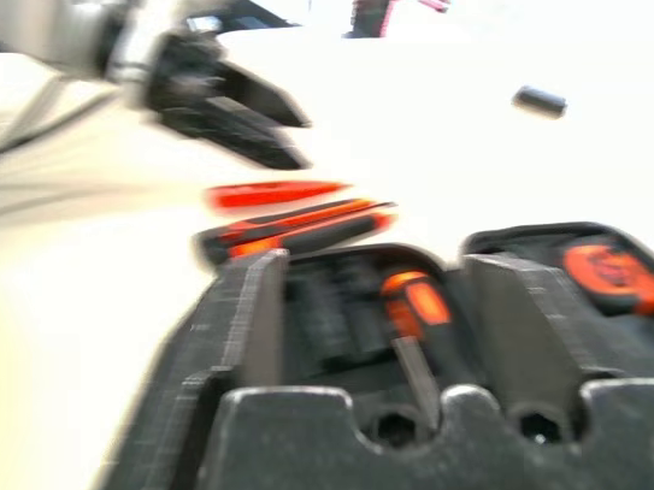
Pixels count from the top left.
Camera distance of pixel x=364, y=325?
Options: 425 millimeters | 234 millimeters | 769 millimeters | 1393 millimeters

234 millimeters

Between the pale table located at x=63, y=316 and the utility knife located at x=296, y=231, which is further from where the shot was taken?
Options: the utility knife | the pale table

the utility knife

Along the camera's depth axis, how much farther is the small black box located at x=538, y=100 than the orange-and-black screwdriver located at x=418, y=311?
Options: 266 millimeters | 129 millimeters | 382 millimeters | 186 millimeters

266 millimeters

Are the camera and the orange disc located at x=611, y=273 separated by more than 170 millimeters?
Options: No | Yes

Yes

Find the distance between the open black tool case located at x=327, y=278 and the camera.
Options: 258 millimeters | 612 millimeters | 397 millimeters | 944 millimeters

258 millimeters

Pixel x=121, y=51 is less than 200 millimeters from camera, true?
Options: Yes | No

No

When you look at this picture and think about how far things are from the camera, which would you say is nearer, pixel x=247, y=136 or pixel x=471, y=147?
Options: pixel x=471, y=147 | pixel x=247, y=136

pixel x=247, y=136

